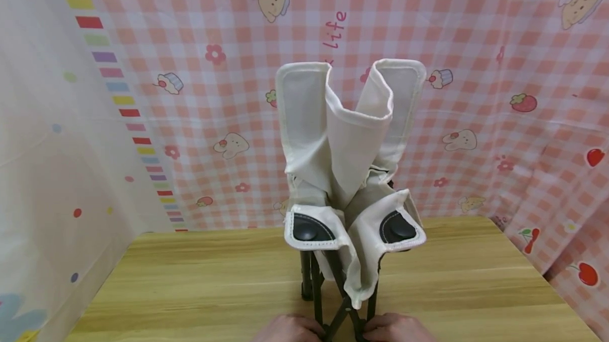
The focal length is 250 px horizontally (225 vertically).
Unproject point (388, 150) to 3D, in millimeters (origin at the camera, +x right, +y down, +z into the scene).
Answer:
(107, -29, 314)

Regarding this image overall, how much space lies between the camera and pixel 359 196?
0.348 m

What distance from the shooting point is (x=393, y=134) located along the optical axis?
301 millimetres

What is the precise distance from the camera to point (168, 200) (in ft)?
2.130

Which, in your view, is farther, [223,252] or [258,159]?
[223,252]

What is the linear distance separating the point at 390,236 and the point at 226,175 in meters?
0.442

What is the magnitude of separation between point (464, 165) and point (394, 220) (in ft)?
1.458

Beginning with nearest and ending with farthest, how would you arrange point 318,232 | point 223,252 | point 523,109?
point 318,232 < point 523,109 < point 223,252

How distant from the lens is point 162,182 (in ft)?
2.001

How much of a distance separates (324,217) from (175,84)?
0.389 meters

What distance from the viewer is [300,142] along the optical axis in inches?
12.48

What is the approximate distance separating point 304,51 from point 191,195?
0.448 meters

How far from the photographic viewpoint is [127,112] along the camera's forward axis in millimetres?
492

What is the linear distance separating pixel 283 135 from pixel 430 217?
1.955 feet

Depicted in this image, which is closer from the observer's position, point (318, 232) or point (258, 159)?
point (318, 232)

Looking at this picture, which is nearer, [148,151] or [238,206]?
[148,151]

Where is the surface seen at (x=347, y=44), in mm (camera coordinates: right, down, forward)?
(74, -243, 427)

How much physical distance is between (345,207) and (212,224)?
18.65 inches

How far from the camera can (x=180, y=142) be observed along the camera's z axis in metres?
0.530

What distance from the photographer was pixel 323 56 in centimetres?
44.0

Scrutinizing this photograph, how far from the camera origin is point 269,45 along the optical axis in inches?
17.03

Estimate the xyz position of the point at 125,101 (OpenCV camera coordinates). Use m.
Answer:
(-0.337, -0.146, 0.482)

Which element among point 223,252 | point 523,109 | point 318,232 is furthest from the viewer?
point 223,252
